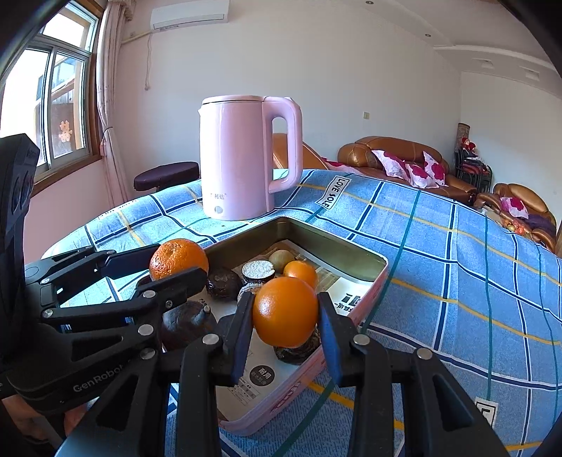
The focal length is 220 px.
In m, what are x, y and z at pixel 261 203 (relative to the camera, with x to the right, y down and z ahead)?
(-0.039, -0.069, 0.378)

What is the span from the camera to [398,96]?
2.181 m

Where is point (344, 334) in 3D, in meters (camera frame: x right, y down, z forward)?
(0.025, 0.039, 0.082)

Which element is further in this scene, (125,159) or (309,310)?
(125,159)

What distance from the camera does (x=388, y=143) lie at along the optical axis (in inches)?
89.34

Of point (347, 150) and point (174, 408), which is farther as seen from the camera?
point (347, 150)

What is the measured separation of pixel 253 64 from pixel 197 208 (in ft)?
6.969

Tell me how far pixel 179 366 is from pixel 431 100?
4.061m

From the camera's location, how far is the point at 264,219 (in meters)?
0.366

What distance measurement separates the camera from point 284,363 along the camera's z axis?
0.497 feet

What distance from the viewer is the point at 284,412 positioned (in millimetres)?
118

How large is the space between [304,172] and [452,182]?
3137 mm

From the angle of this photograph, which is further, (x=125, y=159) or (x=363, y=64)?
(x=363, y=64)

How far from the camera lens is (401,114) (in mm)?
2328

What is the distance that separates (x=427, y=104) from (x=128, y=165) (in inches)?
164.24

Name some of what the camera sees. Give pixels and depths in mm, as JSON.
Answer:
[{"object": "blue checked cloth", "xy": [457, 267], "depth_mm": 231}, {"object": "smoother orange", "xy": [285, 311], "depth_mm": 102}]

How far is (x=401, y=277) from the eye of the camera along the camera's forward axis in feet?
0.781

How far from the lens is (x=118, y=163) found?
4.721 feet
